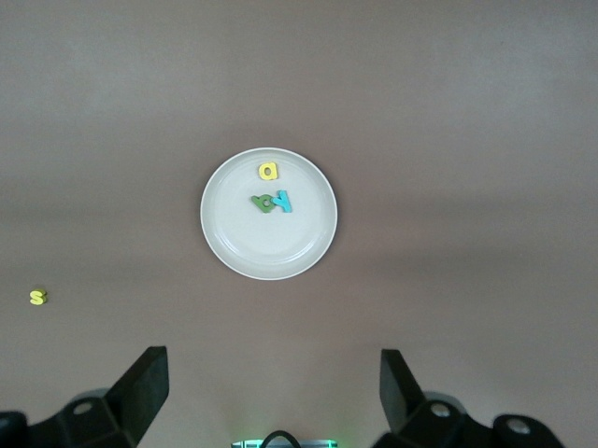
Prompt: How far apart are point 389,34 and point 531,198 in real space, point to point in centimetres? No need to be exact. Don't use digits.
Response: Thirty-two centimetres.

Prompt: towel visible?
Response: No.

